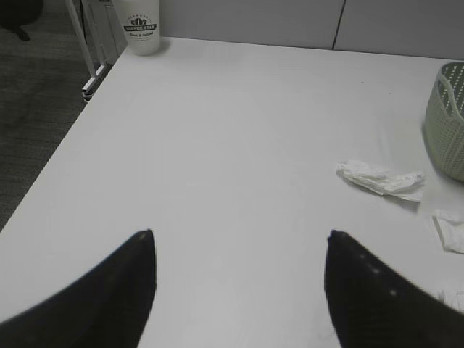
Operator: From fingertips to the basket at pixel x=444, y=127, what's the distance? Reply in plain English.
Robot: The separation between the fingertips and the basket measures 0.42 m.
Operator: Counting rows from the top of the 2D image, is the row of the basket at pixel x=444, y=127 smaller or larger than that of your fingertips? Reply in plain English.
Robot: The row number is smaller for the basket at pixel x=444, y=127.
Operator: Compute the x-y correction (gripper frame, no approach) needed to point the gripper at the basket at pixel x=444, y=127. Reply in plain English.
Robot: The alignment correction needed for the basket at pixel x=444, y=127 in the gripper's own frame is 0.26 m right and 0.04 m down.
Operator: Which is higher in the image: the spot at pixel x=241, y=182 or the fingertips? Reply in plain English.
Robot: In the image, the spot at pixel x=241, y=182 appears higher than the fingertips.
